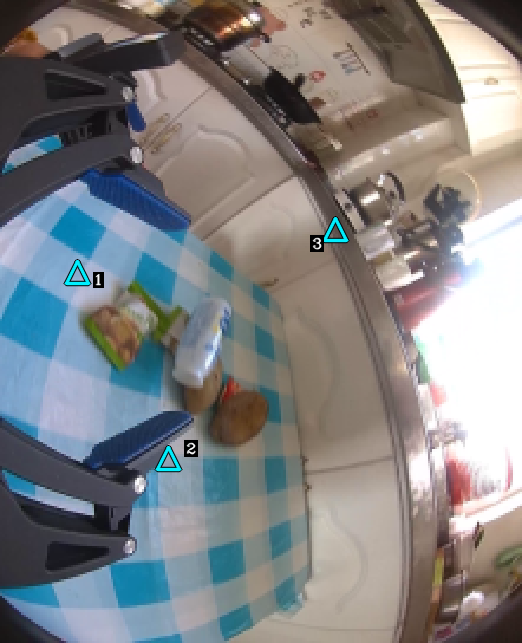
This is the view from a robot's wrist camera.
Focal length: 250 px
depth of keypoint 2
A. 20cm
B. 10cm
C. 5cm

A. 20cm

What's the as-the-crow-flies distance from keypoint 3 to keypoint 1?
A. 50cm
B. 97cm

A. 50cm

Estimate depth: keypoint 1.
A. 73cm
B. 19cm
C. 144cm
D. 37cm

B. 19cm

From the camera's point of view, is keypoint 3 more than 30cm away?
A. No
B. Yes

B. Yes

